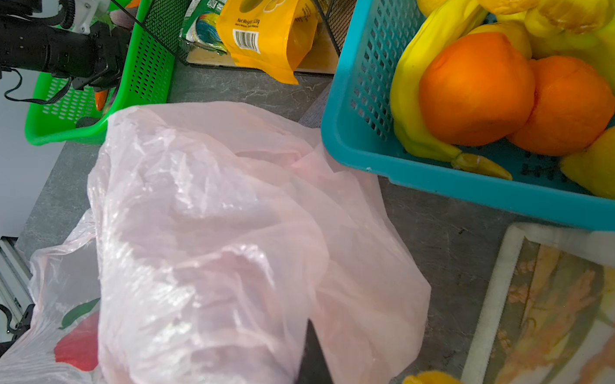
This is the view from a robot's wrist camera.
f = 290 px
How far back from the lens is point (x=51, y=101) in millimeters? Roughly is fine.
Answer: The depth of point (x=51, y=101) is 461 mm.
How far back from the lens is point (x=37, y=52) in millimeters? Roughly is fine.
Answer: The depth of point (x=37, y=52) is 335 mm.
How far back from the lens is point (x=399, y=11) in millimeters? Roughly is fine.
Answer: The depth of point (x=399, y=11) is 281 mm.
How far back from the lens is point (x=614, y=42) in millimeters? Roughly is fine.
Answer: The depth of point (x=614, y=42) is 195 mm.
How far back from the lens is point (x=32, y=104) in millimeters? Roughly is fine.
Answer: The depth of point (x=32, y=104) is 486 mm.
